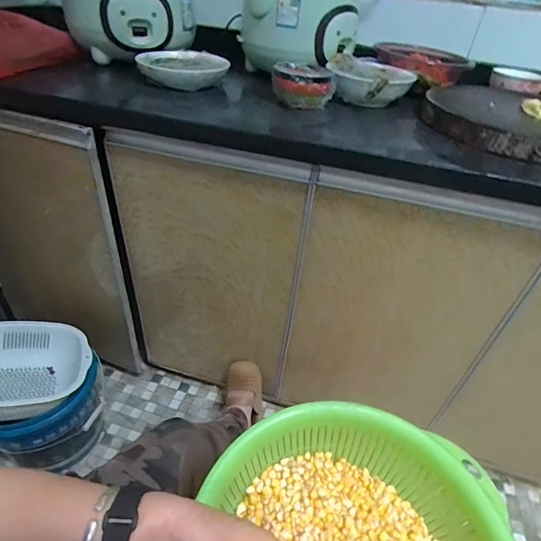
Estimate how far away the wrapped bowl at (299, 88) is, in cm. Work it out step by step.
Endpoints: (271, 85), (335, 85)
Real span ≈ 12.0 cm
Apparent span = 335 - 271 = 64 px
Focal length ≈ 370 px
Distance from the camera = focal length * real span / apparent span = 370 * 12.0 / 64 = 69.4 cm
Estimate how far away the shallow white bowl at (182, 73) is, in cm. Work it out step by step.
Endpoints: (136, 66), (230, 66)
Real span ≈ 19.9 cm
Apparent span = 230 - 136 = 94 px
Distance from the camera = focal length * real span / apparent span = 370 * 19.9 / 94 = 78.3 cm
